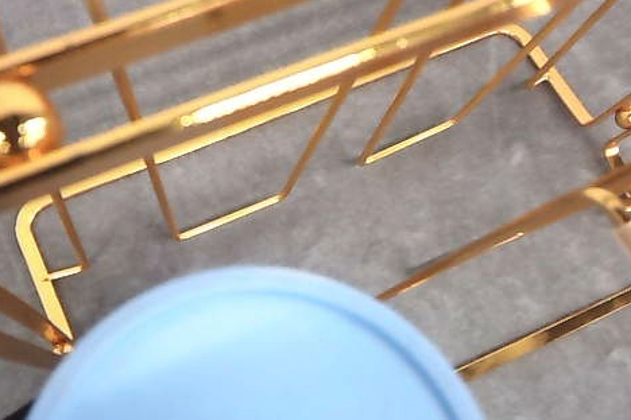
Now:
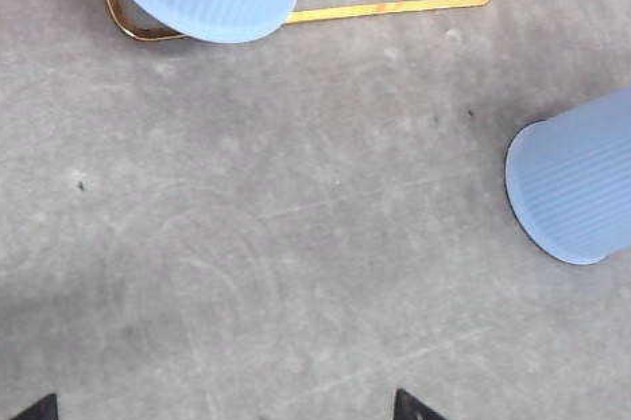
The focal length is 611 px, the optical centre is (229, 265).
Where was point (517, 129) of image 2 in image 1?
out of view
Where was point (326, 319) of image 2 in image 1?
out of view
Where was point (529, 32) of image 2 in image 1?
out of view
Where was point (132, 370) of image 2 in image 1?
out of view
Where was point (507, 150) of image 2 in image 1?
out of view
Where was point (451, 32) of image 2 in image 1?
[617, 349]
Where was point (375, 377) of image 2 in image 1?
out of view
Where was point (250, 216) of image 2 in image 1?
out of view
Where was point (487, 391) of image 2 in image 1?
out of view
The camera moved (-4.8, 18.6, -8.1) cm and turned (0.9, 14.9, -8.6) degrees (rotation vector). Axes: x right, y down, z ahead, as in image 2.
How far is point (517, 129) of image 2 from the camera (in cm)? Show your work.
In image 1: out of view, so can't triangulate
Estimated depth: about 34.9 cm
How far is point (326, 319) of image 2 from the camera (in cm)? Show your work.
In image 1: out of view, so can't triangulate
Estimated depth: about 27.8 cm
